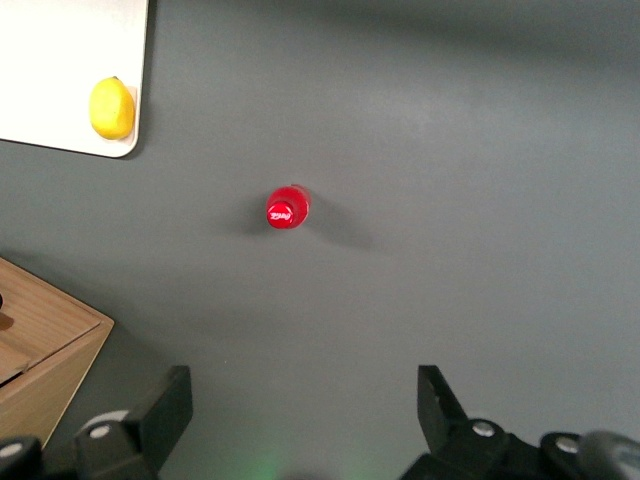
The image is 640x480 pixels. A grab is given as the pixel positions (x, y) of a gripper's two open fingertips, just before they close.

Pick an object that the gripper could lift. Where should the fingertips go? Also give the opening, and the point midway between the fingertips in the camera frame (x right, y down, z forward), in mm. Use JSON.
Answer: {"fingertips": [[85, 107], [148, 116]], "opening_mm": 89, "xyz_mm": [-292, -181, 537]}

